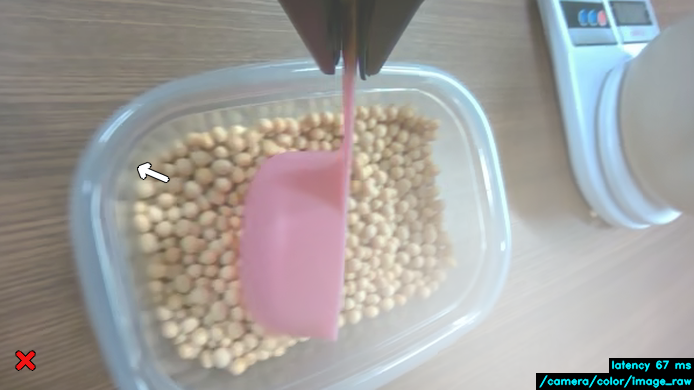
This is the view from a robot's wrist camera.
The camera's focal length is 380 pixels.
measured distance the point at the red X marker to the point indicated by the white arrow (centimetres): 9.4
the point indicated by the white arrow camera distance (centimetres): 13.3
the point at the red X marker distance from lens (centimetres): 14.8
